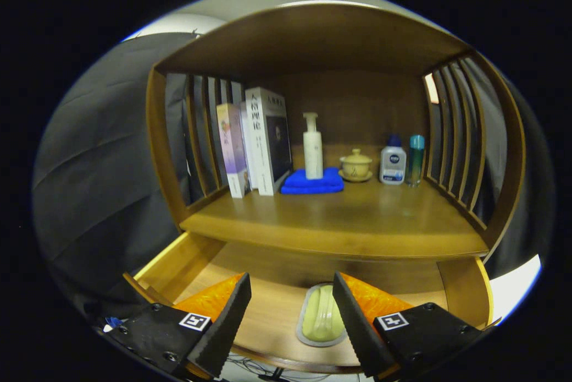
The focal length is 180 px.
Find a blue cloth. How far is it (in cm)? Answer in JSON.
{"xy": [297, 185], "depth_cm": 39.0}
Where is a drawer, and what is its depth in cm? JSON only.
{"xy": [199, 260], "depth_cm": 32.5}
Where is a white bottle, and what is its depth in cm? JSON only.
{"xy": [392, 168], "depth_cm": 37.7}
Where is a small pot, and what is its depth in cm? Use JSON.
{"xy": [355, 163], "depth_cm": 39.4}
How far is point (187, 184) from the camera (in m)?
0.820
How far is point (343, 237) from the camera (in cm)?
23.6
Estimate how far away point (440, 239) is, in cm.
19.0
